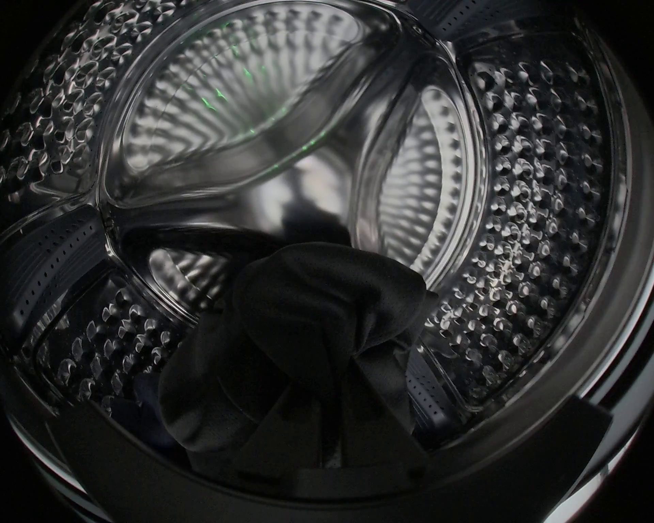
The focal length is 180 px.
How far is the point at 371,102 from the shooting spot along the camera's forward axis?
0.380 ft

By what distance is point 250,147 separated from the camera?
119 millimetres

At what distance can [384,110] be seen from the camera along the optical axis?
0.122 metres

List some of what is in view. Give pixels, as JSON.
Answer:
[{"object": "drum", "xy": [532, 171]}]

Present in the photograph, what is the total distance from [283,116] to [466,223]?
268mm

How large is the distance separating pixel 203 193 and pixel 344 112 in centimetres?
13.7

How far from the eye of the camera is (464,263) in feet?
0.760

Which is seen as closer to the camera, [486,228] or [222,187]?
[222,187]

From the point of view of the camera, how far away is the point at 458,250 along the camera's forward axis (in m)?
0.233

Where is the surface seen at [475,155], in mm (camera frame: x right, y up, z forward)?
(200, 142, 170)

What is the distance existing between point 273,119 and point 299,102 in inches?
0.96

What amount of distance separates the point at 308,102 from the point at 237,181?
8.5 cm

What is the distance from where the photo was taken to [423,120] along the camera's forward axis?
5.64 inches

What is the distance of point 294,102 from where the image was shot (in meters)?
0.108

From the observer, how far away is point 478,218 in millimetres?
203

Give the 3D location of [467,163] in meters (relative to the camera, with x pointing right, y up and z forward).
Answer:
(0.189, 0.131, 0.179)
